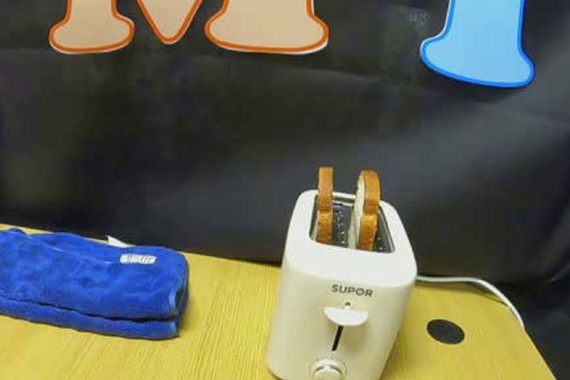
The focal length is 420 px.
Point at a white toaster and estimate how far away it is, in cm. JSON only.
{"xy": [342, 293], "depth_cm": 35.3}
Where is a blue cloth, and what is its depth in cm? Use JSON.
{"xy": [78, 283], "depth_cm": 50.9}
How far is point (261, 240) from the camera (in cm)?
66.0
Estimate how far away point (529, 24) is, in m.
0.421
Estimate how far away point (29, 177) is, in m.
0.666
